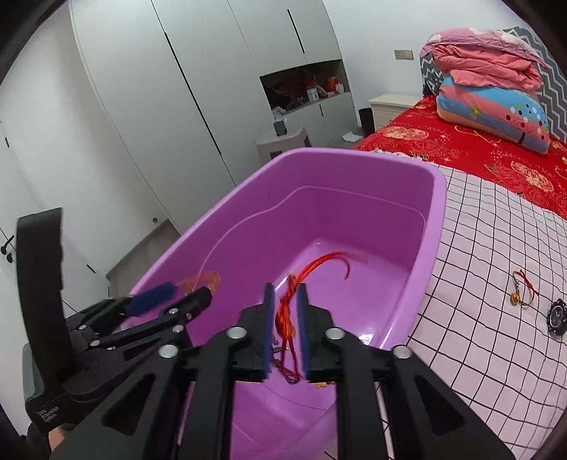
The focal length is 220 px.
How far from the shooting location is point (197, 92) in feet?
3.43

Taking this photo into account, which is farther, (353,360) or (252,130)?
(252,130)

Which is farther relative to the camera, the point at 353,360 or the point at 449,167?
the point at 449,167

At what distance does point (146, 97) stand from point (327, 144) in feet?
5.36

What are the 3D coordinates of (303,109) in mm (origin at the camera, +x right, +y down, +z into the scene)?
(155, -1112, 1593)

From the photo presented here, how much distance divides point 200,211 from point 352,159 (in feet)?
4.47

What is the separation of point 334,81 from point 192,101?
1490 mm

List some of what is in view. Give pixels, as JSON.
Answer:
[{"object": "checked sheet", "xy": [478, 336]}, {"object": "gold pendant", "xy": [515, 299]}, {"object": "red cord bracelet", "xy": [288, 311]}]

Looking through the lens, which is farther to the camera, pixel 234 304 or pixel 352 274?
pixel 352 274

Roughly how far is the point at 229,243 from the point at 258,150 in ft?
3.65

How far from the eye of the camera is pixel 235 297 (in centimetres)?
32.7

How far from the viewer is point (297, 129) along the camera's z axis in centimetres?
123.0

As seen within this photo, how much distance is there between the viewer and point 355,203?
12.64 inches

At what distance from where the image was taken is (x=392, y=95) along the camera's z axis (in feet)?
4.73

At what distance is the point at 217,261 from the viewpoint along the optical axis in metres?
0.29

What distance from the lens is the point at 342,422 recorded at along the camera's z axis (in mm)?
42

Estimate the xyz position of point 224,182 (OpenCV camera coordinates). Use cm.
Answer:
(-43.1, -41.8, 146.9)

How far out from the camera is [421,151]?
1.900ft
